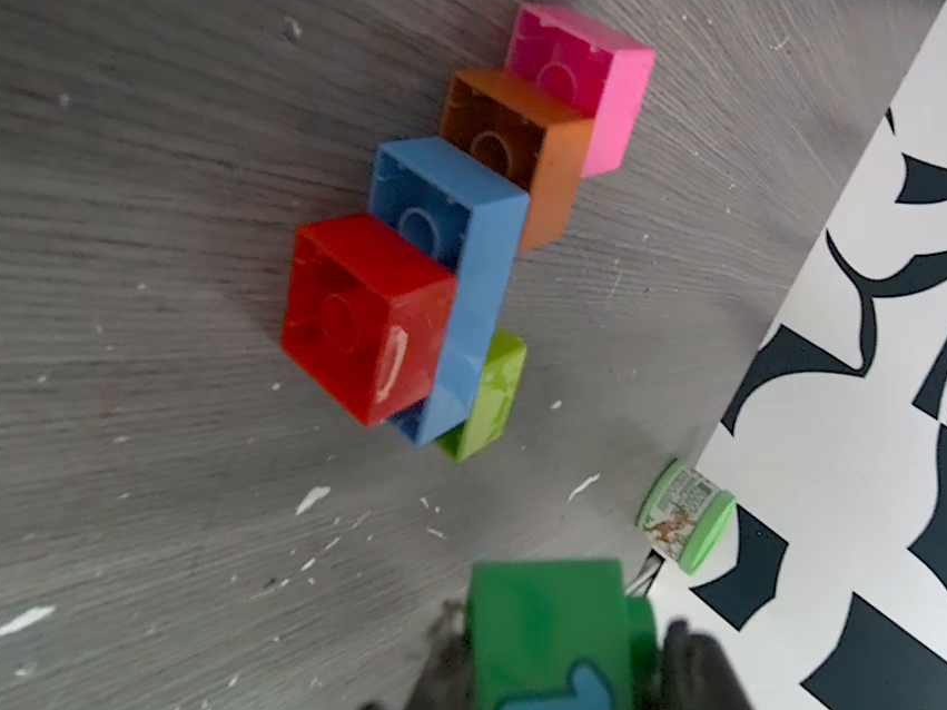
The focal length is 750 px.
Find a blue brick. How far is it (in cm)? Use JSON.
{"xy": [459, 211], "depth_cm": 16.8}
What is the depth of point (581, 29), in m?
0.183
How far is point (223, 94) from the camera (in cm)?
13.3
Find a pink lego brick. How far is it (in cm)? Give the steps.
Location: (570, 53)
Edges: (506, 67), (637, 115)
Size in the image = √((637 - 506)² + (115 - 67)²) = 140 px
Real size ≈ 3.6 cm
Distance from the camera = focal length · real size / size in the image = 750 · 3.6 / 140 = 19.3 cm
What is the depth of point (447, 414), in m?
0.186
